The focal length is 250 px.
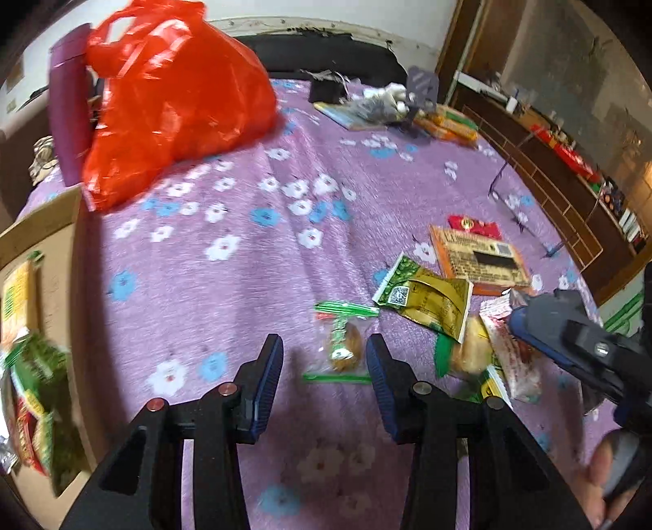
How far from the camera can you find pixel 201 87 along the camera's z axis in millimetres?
175

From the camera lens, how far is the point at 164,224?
0.593 feet

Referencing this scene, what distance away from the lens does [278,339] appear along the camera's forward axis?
4.48 inches

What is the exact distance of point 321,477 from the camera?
104mm

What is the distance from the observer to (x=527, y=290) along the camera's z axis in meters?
0.19

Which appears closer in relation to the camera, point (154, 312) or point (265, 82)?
point (154, 312)

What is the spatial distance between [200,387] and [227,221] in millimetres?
128

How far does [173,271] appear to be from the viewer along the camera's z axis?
16.0 centimetres

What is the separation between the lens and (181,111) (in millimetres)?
176

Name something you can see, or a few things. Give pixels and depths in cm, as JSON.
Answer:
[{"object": "purple flowered tablecloth", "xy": [227, 293], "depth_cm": 15.8}, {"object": "green-gold packet", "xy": [424, 297], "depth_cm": 16.2}]

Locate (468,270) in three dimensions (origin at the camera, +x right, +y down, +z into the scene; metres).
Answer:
(0.116, -0.004, 0.179)

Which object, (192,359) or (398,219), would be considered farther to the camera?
(398,219)

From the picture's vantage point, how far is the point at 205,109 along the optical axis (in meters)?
0.19

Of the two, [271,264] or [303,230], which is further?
[303,230]

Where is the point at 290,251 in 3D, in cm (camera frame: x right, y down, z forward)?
(-2.6, -1.7, 18.4)

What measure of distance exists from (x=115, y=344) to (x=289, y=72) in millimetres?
1408

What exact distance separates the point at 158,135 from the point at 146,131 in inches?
0.61

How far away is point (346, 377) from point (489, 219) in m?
0.26
